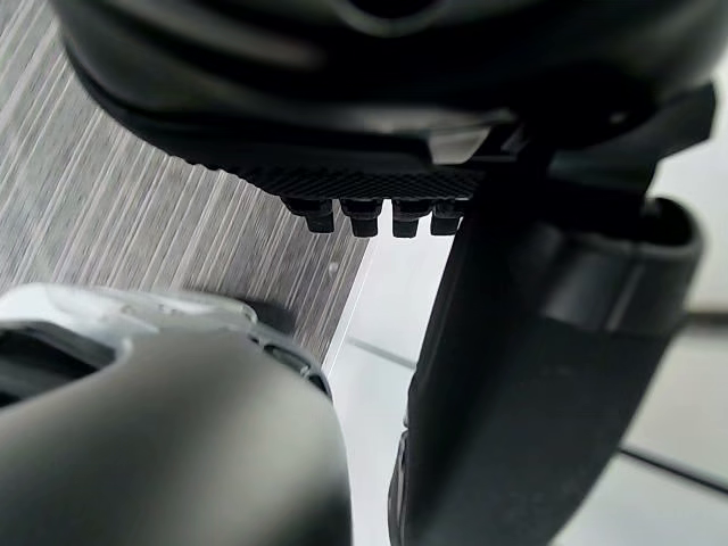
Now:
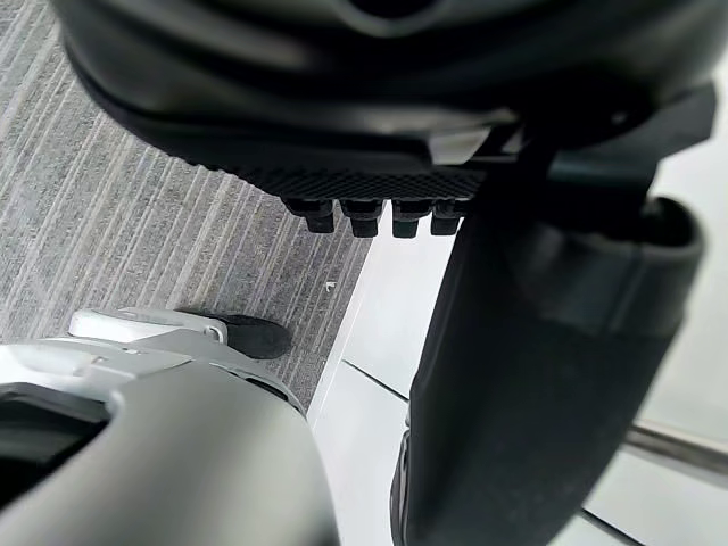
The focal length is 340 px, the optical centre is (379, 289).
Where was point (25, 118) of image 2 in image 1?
[30, 102]
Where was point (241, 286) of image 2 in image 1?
[244, 267]
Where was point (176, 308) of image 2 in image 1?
[181, 288]
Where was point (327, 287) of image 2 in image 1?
[330, 270]
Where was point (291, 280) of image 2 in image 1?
[294, 261]
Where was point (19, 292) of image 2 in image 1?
[26, 272]
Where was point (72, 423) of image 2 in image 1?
moved
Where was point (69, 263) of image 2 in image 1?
[75, 244]
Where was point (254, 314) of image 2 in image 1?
[257, 296]
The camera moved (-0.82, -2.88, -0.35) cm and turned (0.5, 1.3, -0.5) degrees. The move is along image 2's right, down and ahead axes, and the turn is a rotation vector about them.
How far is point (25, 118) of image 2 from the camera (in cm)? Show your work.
Same point in image 1: (30, 102)
Lens distortion: too large to triangulate
Depth by eye: about 50.6 cm
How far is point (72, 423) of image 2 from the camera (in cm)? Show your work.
Same point in image 1: it moved, so can't triangulate
Depth by eye: about 7.1 cm
